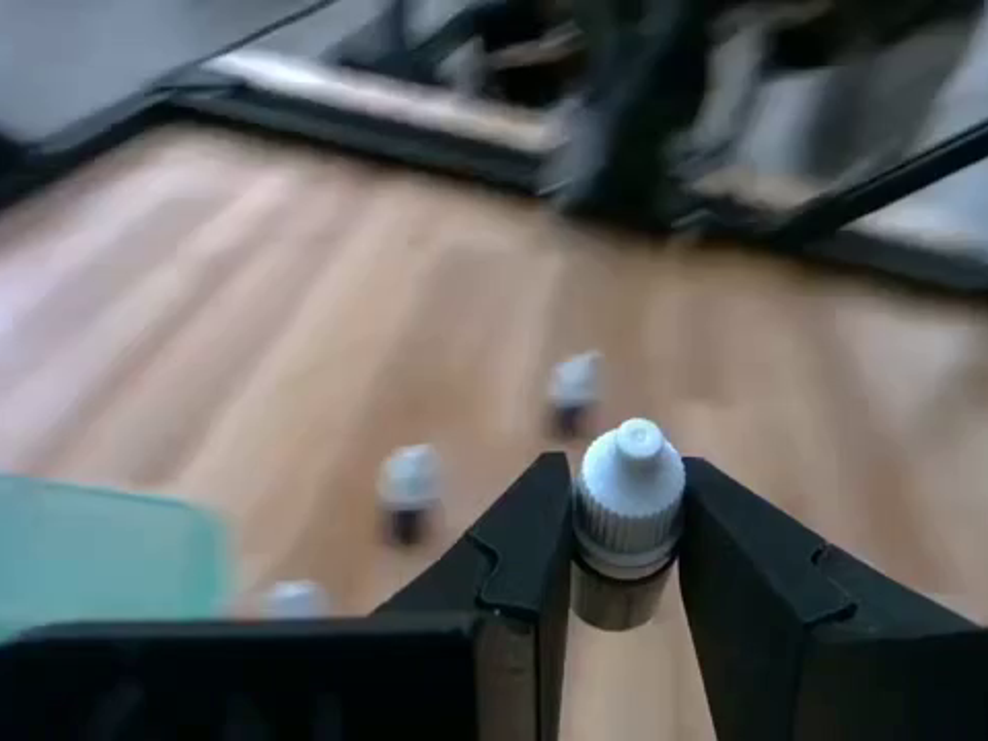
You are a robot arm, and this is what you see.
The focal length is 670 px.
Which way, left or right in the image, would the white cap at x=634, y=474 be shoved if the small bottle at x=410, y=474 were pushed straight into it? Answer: Right
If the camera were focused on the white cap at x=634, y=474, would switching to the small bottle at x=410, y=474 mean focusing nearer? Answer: No
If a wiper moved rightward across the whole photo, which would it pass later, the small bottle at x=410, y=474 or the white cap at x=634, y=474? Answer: The white cap
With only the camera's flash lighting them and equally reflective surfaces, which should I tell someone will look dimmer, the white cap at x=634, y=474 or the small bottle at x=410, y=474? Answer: The small bottle
